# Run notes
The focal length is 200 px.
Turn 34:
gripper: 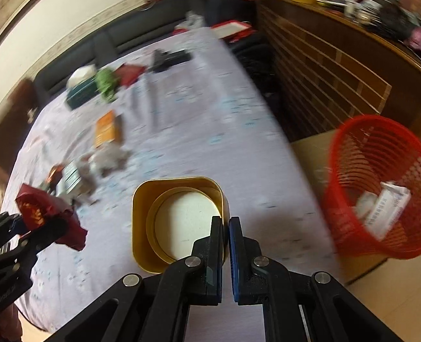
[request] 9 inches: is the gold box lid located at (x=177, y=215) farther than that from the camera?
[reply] No.
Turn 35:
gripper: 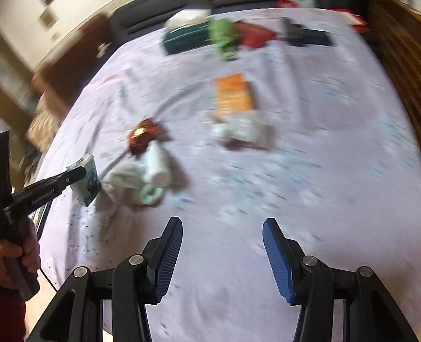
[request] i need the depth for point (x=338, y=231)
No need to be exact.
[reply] Around 7 inches.
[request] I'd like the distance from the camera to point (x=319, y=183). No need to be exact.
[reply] Around 8 inches.
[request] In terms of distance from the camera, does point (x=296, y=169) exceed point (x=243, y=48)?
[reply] No.
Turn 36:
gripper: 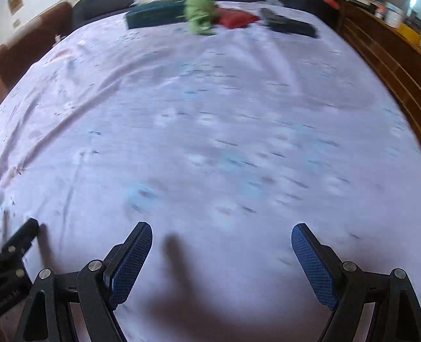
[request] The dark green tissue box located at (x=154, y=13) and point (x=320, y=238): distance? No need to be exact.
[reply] Around 22 inches.
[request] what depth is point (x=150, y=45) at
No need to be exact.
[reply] Around 14 inches.
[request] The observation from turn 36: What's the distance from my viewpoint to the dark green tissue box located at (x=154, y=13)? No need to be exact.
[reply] Around 14 inches.
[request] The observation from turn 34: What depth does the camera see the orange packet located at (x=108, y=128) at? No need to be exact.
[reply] Around 14 inches.
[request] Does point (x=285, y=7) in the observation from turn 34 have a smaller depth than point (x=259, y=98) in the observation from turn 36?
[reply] No.
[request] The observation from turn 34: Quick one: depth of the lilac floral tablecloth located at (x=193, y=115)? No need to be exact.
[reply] Around 14 inches.
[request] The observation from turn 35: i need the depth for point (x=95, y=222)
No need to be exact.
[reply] Around 11 inches.
